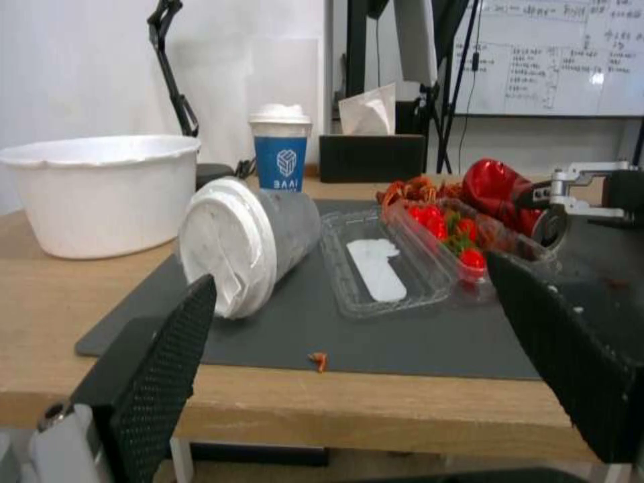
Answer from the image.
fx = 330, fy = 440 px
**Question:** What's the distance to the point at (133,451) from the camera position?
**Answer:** 7.0 cm

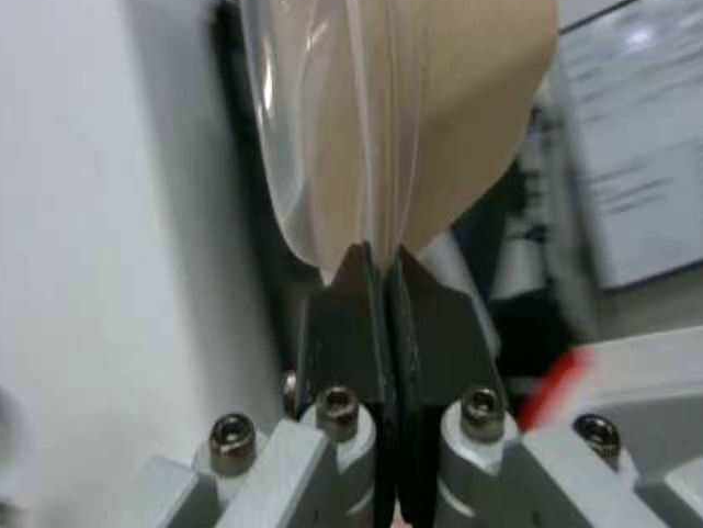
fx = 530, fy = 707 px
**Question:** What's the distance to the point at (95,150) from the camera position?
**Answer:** 77.1 cm

